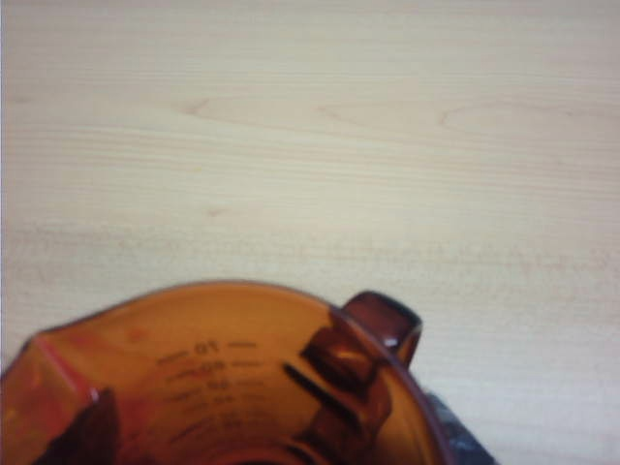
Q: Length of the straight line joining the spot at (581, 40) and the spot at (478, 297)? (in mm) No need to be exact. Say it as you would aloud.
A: two hundred forty-seven millimetres
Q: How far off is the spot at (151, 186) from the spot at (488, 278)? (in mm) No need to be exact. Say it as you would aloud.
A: one hundred thirty-six millimetres
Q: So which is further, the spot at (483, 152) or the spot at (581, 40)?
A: the spot at (581, 40)
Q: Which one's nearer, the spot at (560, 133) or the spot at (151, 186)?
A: the spot at (151, 186)
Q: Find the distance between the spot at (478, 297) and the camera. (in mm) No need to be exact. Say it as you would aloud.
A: one hundred forty-five millimetres
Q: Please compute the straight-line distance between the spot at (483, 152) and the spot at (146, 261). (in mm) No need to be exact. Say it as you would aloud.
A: one hundred fifty-two millimetres
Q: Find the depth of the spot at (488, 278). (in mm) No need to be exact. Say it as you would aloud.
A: one hundred fifty millimetres
